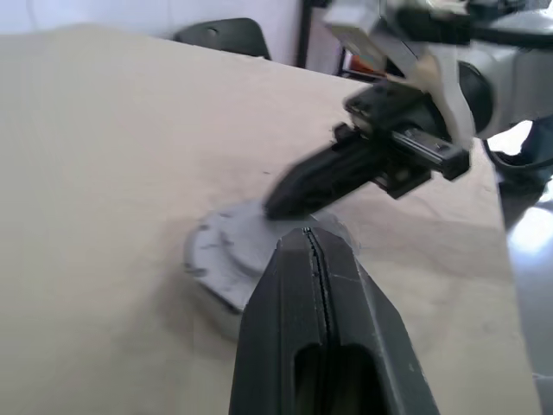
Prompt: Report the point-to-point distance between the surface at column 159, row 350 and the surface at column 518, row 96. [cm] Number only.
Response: 22.1

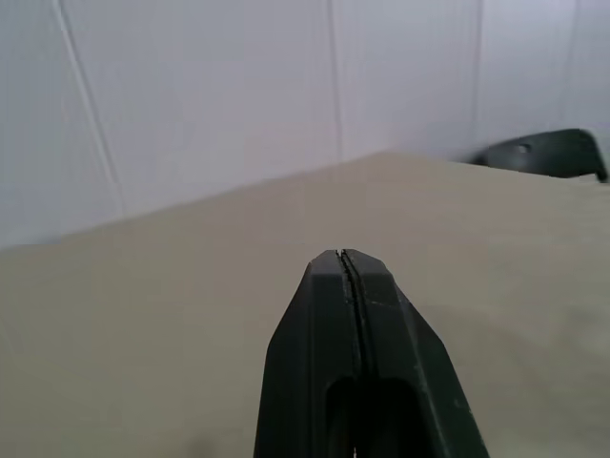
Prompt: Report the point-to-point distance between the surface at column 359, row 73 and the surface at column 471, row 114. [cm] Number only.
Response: 30.7

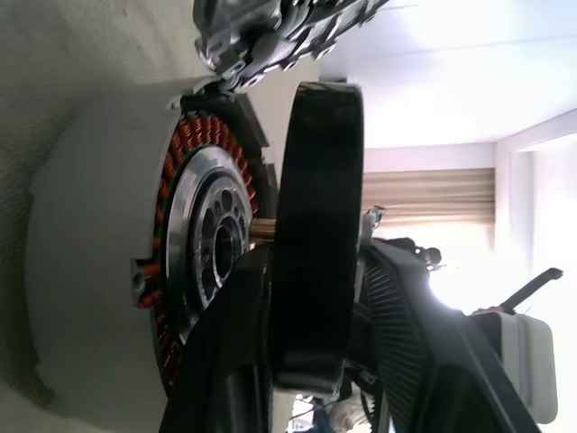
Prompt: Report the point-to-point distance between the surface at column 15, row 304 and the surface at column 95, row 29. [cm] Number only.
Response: 6.7

